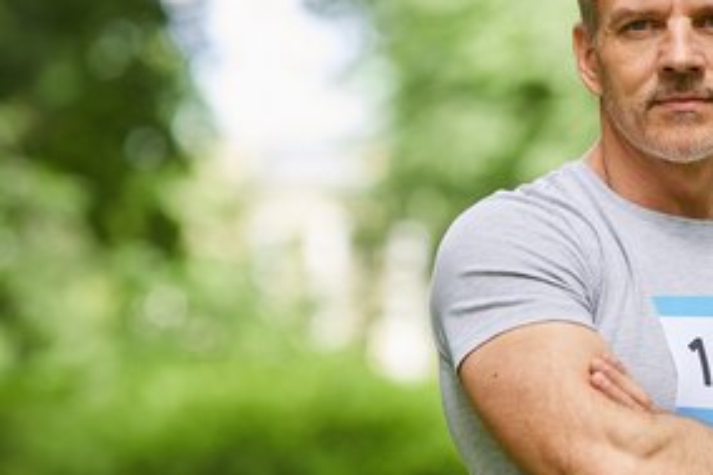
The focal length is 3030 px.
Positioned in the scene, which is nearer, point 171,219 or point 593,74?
point 593,74

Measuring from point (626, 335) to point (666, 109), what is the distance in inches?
11.0

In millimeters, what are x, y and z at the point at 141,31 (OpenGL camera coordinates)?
(-2559, 2457, -36321)

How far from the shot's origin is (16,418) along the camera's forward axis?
145 feet

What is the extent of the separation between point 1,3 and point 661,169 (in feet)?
104

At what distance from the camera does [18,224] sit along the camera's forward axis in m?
31.4

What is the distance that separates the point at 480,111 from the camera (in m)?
30.1

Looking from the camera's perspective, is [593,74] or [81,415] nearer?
[593,74]

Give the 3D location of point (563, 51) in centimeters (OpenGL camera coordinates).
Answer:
(185, 166, -2703)

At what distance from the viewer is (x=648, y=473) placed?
3.42 m

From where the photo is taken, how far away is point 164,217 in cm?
3747

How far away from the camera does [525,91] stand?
29499 mm

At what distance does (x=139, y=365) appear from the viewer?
43739 mm

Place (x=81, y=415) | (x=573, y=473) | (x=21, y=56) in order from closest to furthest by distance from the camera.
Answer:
(x=573, y=473) → (x=21, y=56) → (x=81, y=415)

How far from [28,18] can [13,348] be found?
5.85m

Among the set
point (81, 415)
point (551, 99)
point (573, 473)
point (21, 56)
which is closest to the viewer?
point (573, 473)

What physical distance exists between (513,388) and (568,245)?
187mm

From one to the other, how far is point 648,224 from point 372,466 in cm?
4005

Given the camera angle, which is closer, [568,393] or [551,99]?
[568,393]

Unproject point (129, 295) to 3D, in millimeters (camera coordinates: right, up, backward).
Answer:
(-2582, -657, -34637)

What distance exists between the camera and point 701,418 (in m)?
3.55

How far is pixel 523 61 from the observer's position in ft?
89.5

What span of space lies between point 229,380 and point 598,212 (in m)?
40.2
